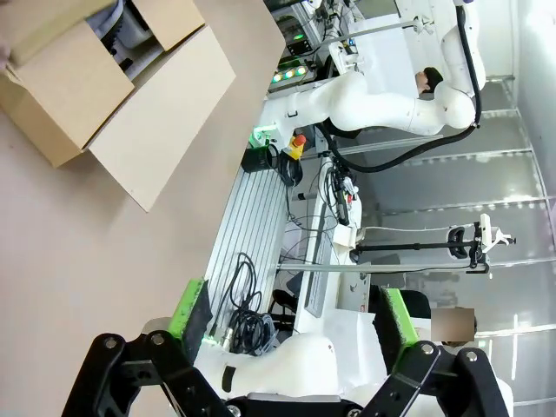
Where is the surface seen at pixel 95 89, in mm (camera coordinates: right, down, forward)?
(-221, -148, 315)

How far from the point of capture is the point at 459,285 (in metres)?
2.552

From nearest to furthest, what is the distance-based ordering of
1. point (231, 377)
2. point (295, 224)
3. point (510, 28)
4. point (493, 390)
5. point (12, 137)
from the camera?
point (493, 390) → point (12, 137) → point (231, 377) → point (295, 224) → point (510, 28)

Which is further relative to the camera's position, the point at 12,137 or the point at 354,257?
the point at 354,257

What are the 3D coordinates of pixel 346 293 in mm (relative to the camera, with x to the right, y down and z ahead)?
(290, 343, 1297)

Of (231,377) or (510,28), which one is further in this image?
(510,28)

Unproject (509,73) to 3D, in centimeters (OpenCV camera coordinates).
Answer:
(287.6, -173.6, 288.1)

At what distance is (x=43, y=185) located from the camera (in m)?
0.344

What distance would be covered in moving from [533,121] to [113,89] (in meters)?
3.823

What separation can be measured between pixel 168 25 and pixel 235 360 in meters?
0.640

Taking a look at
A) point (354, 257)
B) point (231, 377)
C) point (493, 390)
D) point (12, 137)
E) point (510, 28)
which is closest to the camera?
point (493, 390)

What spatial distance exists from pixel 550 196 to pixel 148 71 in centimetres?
351.5

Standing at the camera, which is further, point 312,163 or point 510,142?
point 510,142

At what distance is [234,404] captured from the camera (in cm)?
8.5

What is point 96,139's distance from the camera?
0.320m

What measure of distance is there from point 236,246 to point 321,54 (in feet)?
5.222

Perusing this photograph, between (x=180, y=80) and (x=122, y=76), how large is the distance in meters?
0.110

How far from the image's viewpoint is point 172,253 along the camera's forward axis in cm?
54.7

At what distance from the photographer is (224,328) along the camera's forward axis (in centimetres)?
81.9

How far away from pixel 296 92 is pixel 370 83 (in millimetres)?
1290

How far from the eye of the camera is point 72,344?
0.355 metres

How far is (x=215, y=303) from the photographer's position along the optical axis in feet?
2.676

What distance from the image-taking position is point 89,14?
29.4 cm
